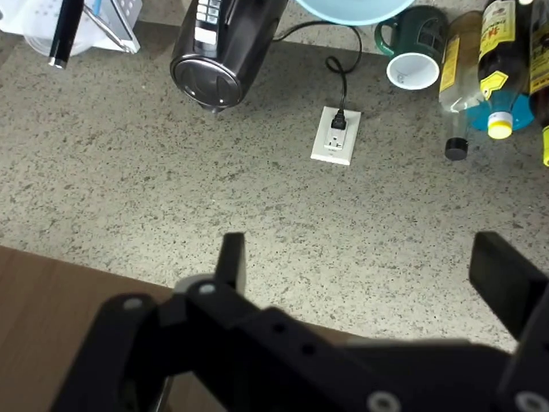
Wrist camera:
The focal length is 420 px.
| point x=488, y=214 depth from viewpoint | 26.7 inches |
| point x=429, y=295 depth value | 24.9 inches |
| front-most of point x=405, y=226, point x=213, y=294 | point x=213, y=294 |
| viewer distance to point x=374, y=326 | 24.3 inches |
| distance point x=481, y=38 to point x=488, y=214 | 11.4 inches |
